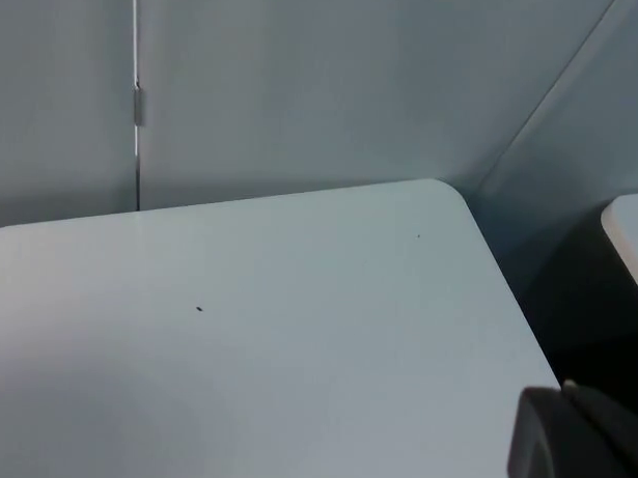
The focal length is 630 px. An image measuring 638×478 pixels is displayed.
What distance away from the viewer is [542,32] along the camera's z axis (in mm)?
565

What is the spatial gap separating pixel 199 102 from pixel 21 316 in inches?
9.14

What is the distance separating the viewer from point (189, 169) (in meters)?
0.614

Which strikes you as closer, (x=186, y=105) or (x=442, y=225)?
(x=186, y=105)

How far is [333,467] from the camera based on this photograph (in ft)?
1.688

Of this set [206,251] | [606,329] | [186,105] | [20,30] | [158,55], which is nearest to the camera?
[20,30]

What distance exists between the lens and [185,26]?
1.552ft

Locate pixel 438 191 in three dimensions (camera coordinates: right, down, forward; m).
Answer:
(0.133, -0.053, 0.709)

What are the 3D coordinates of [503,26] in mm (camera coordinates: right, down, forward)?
(157, -181, 549)

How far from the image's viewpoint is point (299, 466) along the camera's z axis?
1.670 feet

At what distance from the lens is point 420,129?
2.105ft

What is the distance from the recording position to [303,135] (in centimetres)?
61.0

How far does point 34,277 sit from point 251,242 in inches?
7.62

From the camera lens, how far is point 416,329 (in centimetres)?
60.5

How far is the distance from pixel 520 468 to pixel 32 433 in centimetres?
45.7

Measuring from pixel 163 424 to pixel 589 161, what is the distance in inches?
22.65

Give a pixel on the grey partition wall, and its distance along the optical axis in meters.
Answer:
(301, 87), 0.554 meters

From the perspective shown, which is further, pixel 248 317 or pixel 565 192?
pixel 565 192
